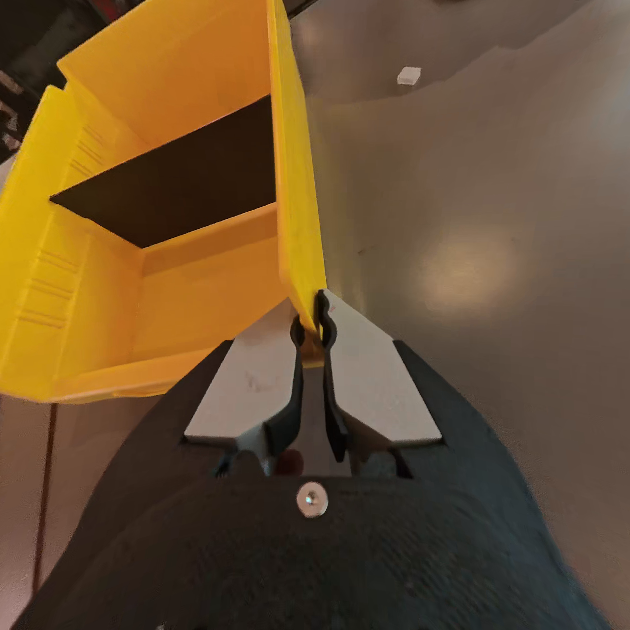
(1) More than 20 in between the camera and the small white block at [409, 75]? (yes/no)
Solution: No
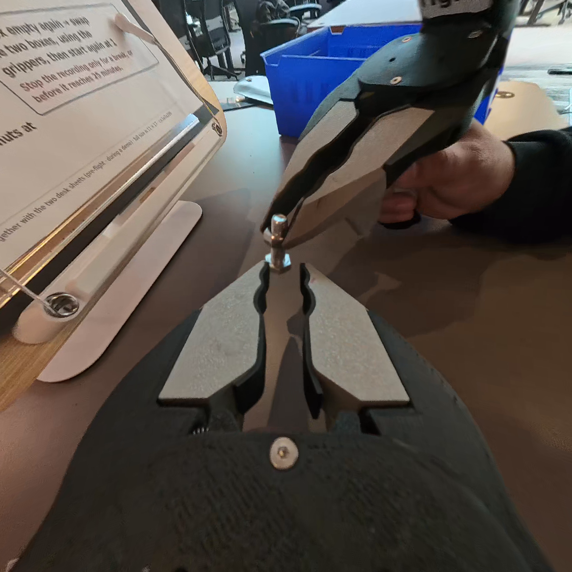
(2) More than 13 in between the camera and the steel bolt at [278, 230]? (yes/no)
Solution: No
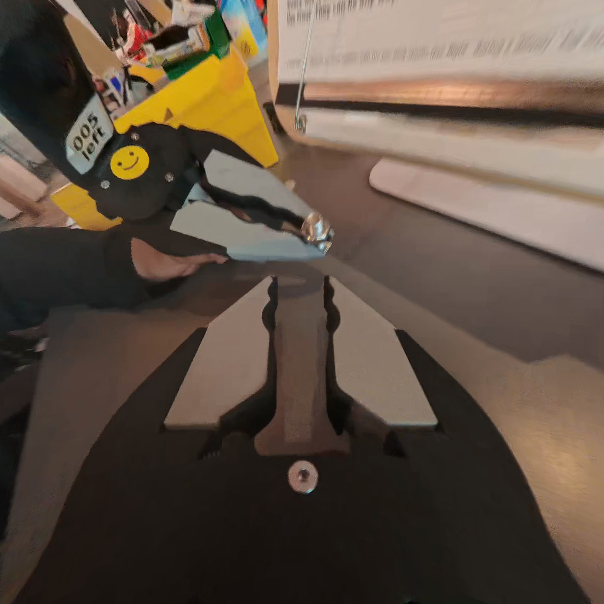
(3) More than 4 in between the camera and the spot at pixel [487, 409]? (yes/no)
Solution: Yes
